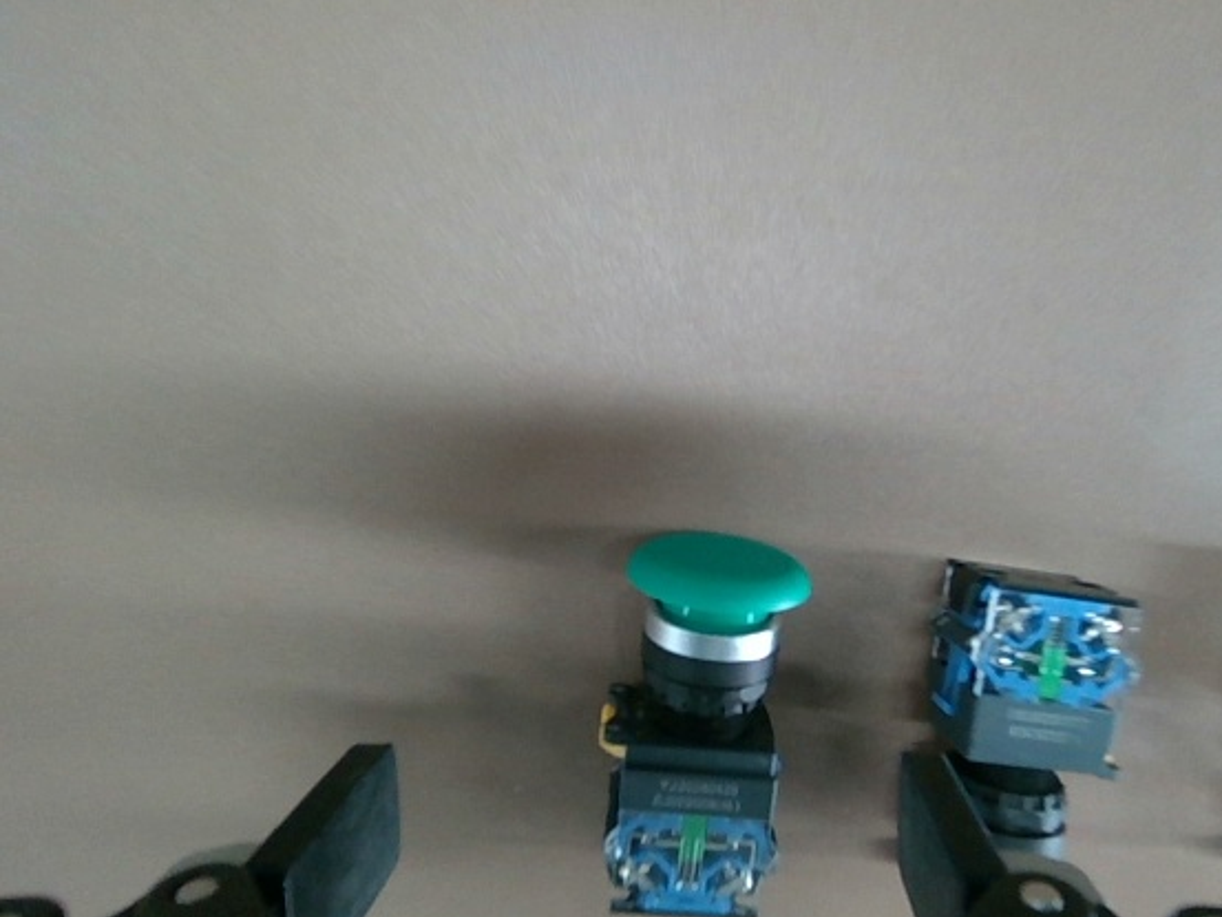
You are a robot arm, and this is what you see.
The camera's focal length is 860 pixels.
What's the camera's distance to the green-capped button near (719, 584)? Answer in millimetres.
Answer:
~172 mm
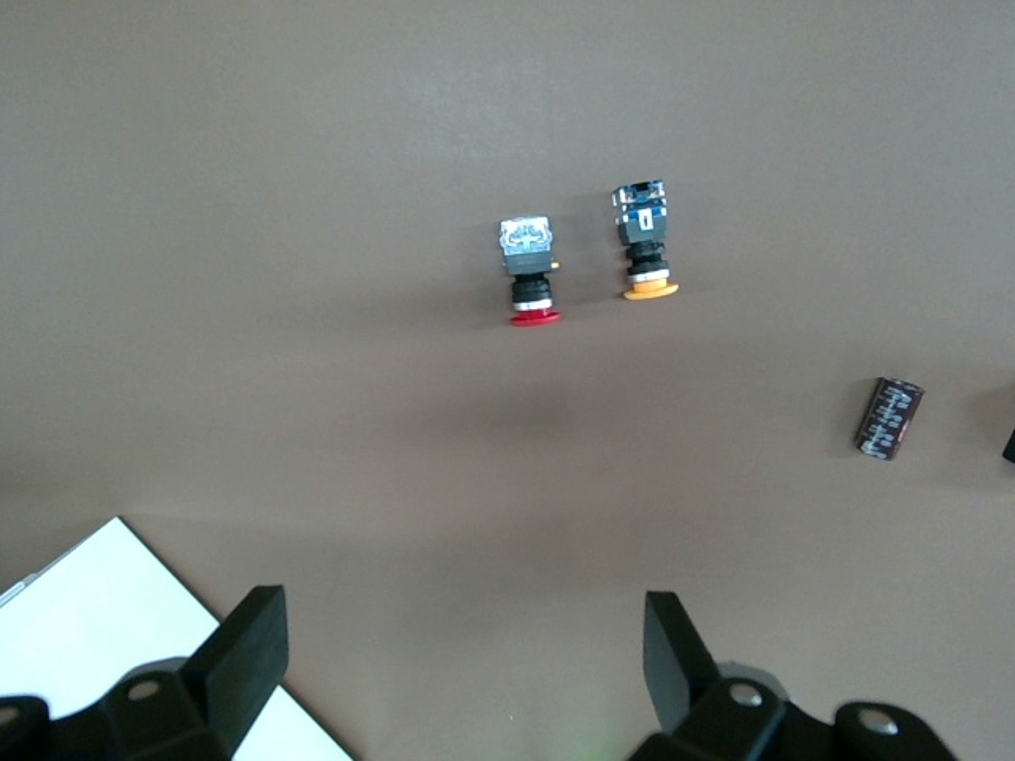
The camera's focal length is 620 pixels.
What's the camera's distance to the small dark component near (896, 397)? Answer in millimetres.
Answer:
~475 mm
